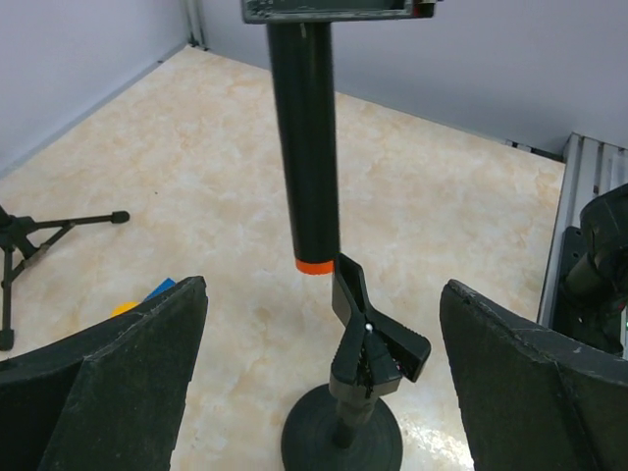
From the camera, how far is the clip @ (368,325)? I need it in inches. approx. 8 in
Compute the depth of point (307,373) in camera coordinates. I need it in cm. approx. 43 cm
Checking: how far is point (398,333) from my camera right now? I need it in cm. approx. 21 cm
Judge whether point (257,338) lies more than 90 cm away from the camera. no
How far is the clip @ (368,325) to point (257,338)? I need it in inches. approx. 10 in
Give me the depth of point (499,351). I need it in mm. approx. 97 mm
